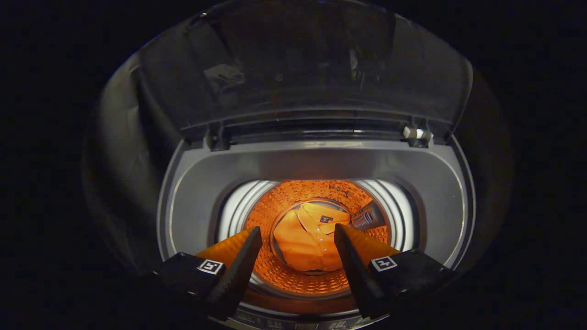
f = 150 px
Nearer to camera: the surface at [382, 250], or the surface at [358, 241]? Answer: the surface at [382, 250]
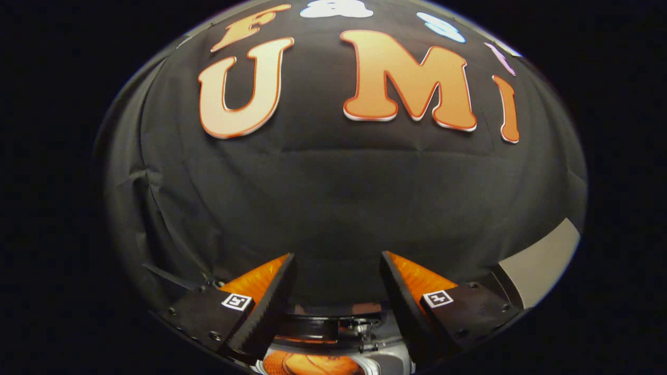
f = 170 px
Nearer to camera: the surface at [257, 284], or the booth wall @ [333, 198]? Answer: the surface at [257, 284]
